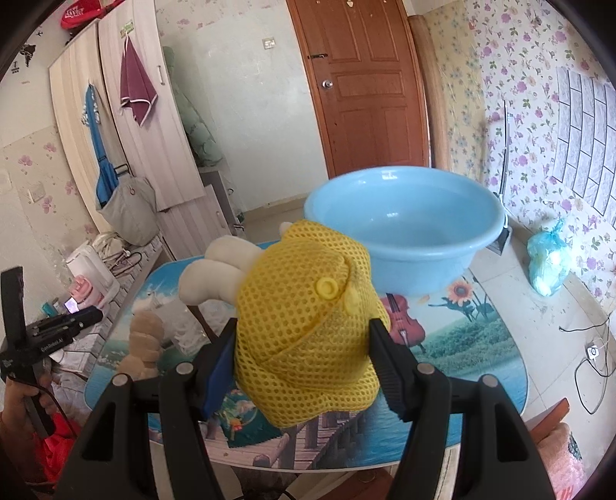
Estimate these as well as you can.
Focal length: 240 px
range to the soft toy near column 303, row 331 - 3.5 in
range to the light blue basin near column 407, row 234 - 13.3 in
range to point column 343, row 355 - 3.7 in
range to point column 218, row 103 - 49.6 in
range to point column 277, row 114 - 54.3 in
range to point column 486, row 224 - 8.2 in
